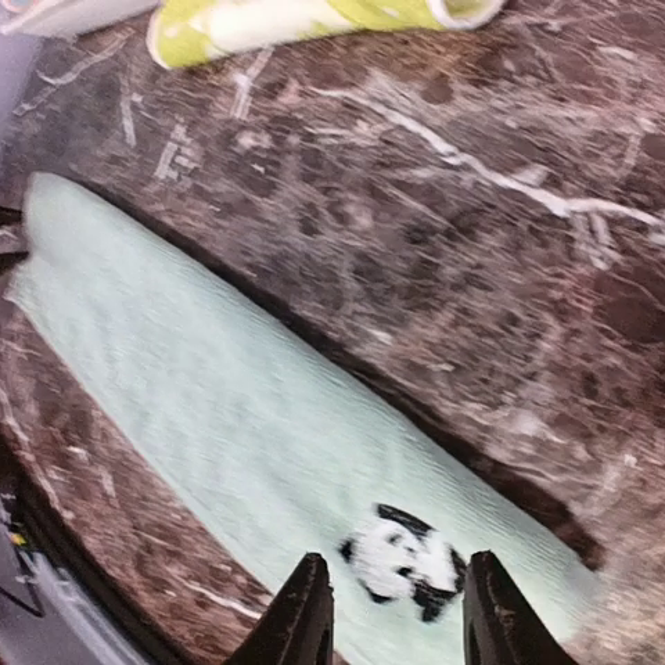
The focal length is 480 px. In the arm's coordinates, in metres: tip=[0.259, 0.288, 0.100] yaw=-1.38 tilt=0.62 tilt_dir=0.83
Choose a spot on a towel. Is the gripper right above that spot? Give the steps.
Towel: at (276, 446)
Where the gripper would land: (493, 474)
Offset right in the picture ≈ -0.101 m
Offset up in the picture ≈ 0.004 m
Picture right, in the arm's axes = (cos(yaw), sin(yaw)) = (cos(-1.38), sin(-1.38)) = (0.190, -0.982)
Picture up, in the arm's axes = (-sin(yaw), cos(yaw)) = (0.982, 0.190)
Move = offset right × picture right + offset up × picture up = -0.101 × (0.190, -0.982) + 0.004 × (0.982, 0.190) = (-0.015, 0.100) m
Target = tip + move = (0.259, 0.288) + (-0.015, 0.100) = (0.244, 0.388) m
Distance to move = √((-0.015)² + 0.100²) = 0.101 m
Lined up (within 0.02 m)? 0.101 ≥ 0.02, so no
